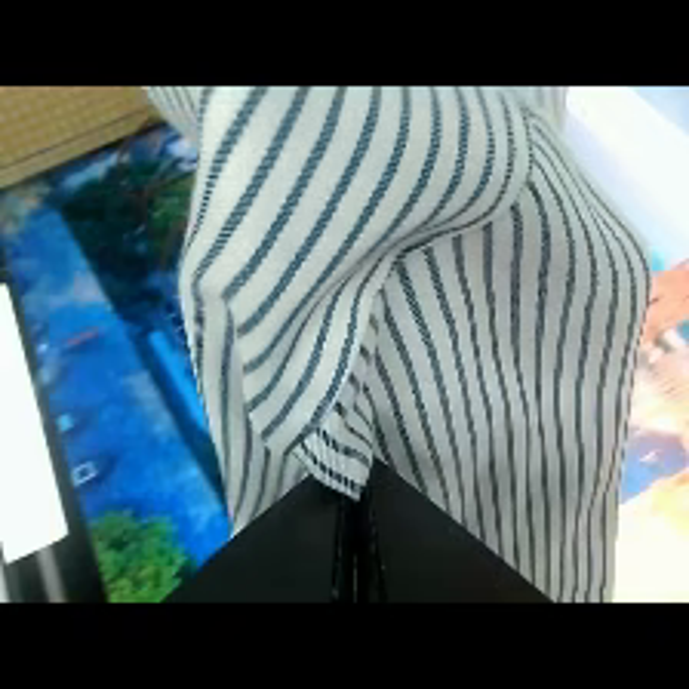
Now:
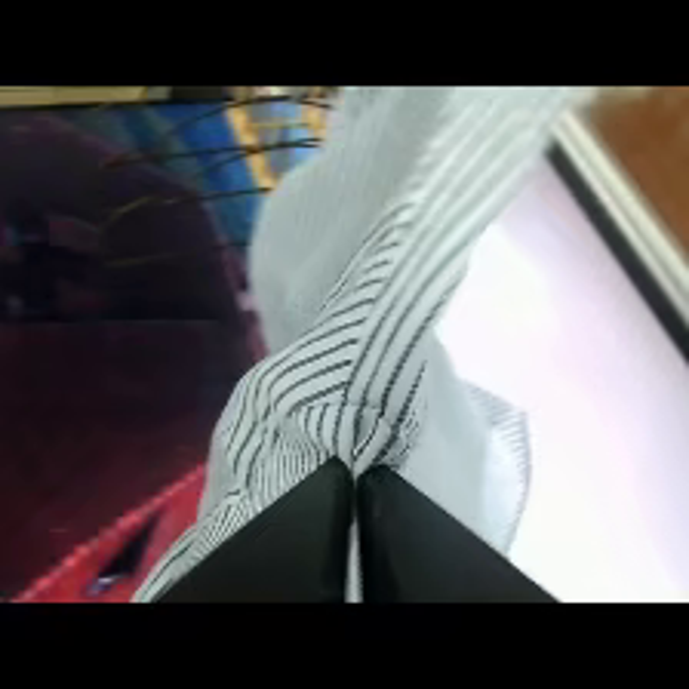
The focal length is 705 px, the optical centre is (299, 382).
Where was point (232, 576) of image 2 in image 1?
on the gripper
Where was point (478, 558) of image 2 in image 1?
on the gripper
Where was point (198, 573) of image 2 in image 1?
on the gripper
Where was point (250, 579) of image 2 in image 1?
on the gripper
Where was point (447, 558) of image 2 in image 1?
on the gripper
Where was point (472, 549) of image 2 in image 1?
on the gripper
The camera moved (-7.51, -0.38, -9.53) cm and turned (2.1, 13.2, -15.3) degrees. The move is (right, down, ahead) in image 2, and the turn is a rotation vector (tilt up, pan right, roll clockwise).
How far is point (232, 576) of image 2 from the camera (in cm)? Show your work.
Same point in image 1: it moves with the camera, so can't triangulate
Depth ≈ 10.9 cm
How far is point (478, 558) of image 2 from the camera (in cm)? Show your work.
Same point in image 1: it moves with the camera, so can't triangulate
Depth ≈ 11.7 cm
